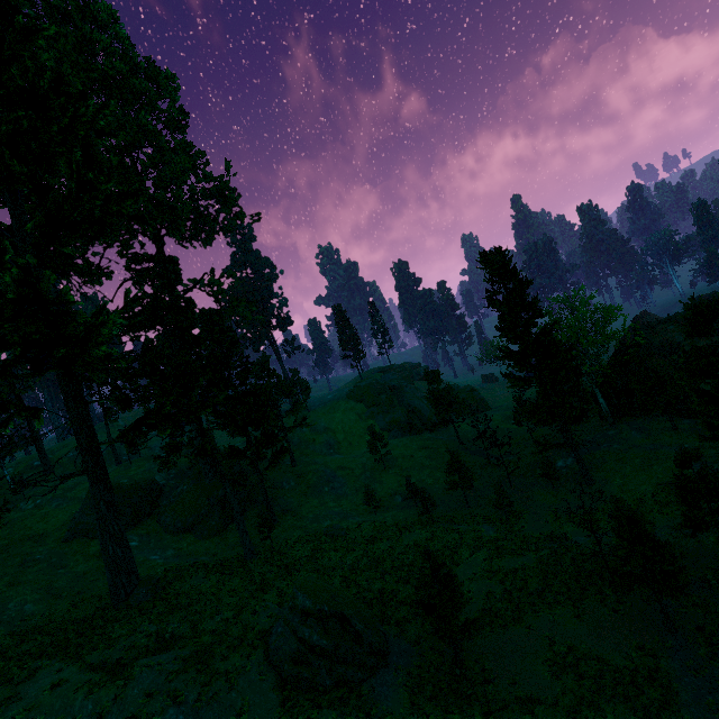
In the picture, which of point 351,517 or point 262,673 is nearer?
point 262,673

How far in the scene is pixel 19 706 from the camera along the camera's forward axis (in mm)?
16062

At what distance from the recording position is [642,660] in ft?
53.5

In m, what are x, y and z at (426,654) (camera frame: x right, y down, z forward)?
(3.64, 16.07, 19.59)

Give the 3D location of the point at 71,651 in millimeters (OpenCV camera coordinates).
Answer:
(-17096, 17296, 21328)

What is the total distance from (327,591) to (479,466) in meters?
29.4

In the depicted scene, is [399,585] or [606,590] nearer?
[606,590]

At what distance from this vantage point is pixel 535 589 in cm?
2291

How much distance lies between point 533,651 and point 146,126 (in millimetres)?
53005

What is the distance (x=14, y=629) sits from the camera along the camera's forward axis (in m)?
25.0

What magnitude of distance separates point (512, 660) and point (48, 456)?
73.1 meters

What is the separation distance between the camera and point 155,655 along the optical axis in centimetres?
1866

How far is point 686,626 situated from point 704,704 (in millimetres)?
3853

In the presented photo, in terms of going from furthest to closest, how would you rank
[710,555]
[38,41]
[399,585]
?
1. [38,41]
2. [399,585]
3. [710,555]

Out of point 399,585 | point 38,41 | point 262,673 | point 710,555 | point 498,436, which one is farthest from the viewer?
point 498,436

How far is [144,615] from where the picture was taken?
2495cm

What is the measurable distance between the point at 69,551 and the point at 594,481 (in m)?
50.9

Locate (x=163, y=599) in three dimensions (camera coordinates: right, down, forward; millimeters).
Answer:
(-14604, 17868, 26781)

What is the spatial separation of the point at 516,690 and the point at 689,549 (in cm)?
1388

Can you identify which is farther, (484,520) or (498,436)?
(498,436)

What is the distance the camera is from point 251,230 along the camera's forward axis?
259 ft

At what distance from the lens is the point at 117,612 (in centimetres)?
2569

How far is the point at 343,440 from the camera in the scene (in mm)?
59375
